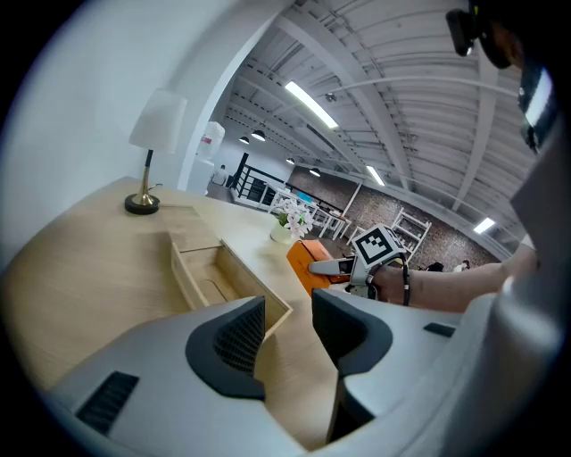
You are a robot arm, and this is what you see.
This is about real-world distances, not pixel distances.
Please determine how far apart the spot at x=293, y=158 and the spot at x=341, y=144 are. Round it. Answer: My estimate is 2.2 m.
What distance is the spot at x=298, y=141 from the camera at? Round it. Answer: Somewhere near 4.3 m.
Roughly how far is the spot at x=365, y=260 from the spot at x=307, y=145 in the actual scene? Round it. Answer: It's about 5.1 m.
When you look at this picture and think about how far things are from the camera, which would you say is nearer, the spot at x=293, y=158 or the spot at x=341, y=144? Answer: Should be the spot at x=341, y=144.
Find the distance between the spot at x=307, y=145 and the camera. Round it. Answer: The depth is 4.4 m.
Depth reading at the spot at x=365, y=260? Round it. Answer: It's about 0.2 m away.
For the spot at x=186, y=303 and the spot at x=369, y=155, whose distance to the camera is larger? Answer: The spot at x=369, y=155 is more distant.
